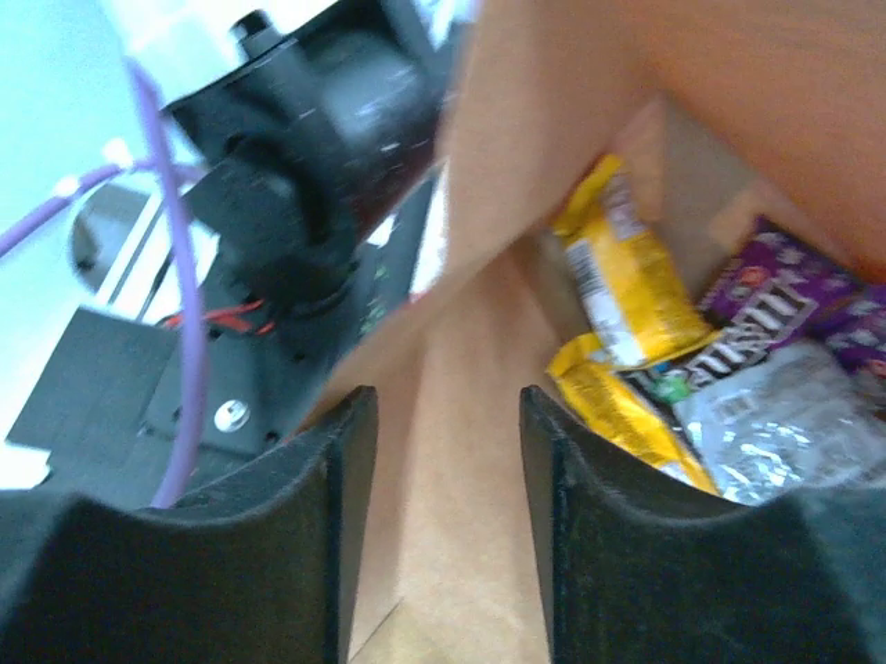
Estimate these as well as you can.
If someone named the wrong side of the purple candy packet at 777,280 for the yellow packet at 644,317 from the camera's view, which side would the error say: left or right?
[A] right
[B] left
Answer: A
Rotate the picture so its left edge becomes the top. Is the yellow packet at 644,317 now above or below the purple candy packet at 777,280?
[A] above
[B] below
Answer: A
